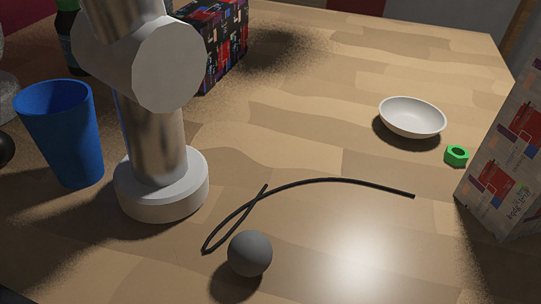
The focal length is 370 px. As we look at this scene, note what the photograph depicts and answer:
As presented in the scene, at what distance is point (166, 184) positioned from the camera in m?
0.352

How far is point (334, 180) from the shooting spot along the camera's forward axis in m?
0.422

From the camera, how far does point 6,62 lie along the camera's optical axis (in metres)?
0.585

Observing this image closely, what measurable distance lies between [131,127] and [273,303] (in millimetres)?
190

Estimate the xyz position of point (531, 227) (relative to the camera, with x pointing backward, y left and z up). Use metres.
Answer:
(-0.366, -0.262, -0.076)

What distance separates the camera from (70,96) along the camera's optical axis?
37.3 centimetres

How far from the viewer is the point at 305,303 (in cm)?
30.8

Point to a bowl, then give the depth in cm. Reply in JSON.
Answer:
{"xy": [412, 117], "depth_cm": 52.8}

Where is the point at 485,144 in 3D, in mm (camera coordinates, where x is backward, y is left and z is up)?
(-364, -215, 8)

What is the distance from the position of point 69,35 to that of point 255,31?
13.69 inches

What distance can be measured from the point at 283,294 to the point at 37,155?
0.325 meters

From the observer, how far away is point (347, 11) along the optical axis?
2.193 m

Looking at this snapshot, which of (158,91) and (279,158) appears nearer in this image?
(158,91)

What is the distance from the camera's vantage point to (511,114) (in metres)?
0.333

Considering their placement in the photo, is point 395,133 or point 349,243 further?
point 395,133

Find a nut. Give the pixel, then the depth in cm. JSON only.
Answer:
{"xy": [456, 155], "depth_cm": 45.2}

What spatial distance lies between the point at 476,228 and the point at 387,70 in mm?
345

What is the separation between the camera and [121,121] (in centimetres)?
31.5

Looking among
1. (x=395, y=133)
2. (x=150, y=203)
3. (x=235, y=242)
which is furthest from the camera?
(x=395, y=133)

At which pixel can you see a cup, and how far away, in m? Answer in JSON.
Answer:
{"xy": [63, 129], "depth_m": 0.332}

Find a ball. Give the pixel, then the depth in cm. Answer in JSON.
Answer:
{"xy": [249, 253], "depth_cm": 29.9}
